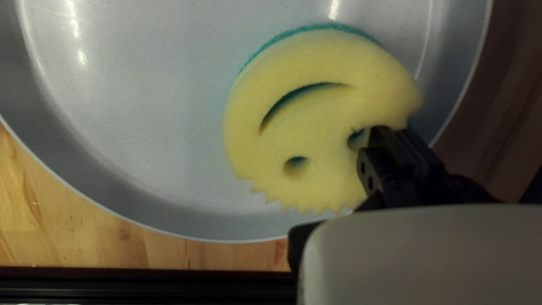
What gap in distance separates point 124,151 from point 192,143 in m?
0.04

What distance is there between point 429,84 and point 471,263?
0.14 metres

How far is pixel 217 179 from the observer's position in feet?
0.68

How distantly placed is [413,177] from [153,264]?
22.4 centimetres

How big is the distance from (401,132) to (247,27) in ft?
0.31

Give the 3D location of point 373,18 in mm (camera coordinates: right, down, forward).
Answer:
(56, -71, 161)

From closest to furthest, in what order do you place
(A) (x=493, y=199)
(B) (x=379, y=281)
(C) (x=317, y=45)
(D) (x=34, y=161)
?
(B) (x=379, y=281) → (A) (x=493, y=199) → (C) (x=317, y=45) → (D) (x=34, y=161)

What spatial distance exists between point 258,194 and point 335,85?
0.11 meters

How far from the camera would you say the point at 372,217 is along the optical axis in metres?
0.08

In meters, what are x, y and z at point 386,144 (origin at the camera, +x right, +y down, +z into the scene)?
(0.052, -0.003, 0.131)

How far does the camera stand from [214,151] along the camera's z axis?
19.7 centimetres

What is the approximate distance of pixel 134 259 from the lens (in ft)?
0.82

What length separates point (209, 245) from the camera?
9.72 inches

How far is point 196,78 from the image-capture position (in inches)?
6.79

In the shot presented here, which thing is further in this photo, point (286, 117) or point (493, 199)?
point (286, 117)

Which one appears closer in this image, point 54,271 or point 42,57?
point 42,57

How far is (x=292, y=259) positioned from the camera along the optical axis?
3.79 inches

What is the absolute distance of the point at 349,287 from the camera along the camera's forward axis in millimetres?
62

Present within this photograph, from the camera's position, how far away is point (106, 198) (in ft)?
0.62

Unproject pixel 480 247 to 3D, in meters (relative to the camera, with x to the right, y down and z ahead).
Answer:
(0.048, 0.022, 0.068)

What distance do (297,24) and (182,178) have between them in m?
0.12

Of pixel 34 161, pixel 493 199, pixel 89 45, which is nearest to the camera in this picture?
pixel 493 199

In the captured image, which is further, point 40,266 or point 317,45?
point 40,266
